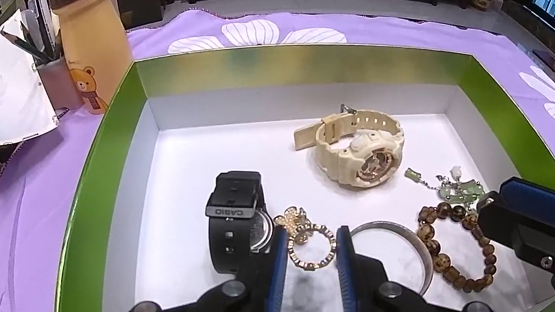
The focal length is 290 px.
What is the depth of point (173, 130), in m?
0.227
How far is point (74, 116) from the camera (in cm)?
23.3
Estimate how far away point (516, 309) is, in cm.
14.8
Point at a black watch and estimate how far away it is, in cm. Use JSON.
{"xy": [240, 228], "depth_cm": 11.7}
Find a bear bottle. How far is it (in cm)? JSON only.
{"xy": [95, 44], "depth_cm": 19.3}
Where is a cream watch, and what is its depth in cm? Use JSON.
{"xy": [371, 157], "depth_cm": 18.8}
